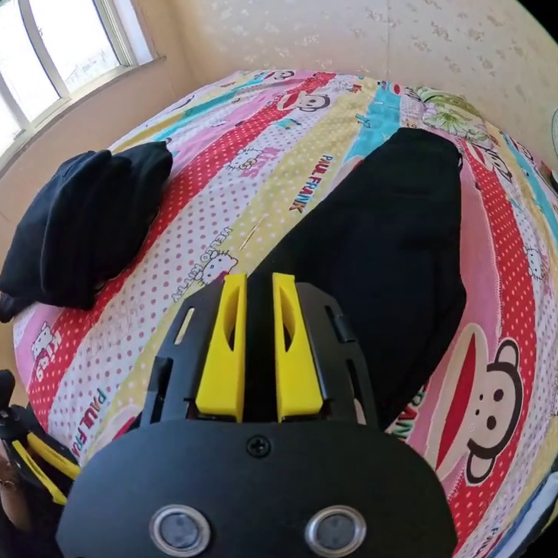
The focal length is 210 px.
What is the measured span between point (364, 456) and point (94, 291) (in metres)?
0.39

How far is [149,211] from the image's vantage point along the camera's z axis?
0.32 meters

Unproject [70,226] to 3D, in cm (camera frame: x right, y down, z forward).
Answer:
(-31.3, -8.1, 21.7)

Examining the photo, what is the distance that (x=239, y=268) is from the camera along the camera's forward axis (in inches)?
10.46

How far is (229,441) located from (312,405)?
0.092 ft

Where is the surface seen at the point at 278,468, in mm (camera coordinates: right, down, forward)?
(1, 45, 39)

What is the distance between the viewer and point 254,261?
27.0cm

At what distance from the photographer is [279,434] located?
0.05 m

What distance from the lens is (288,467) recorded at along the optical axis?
0.04m

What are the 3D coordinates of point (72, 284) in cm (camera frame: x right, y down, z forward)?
(-31.8, 0.9, 22.9)

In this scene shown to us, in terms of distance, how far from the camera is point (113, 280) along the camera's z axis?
0.904 ft

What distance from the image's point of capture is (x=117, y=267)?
27.6 centimetres

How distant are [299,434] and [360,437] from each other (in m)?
0.02

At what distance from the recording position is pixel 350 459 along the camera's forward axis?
0.04m

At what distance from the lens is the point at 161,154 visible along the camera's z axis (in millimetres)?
333
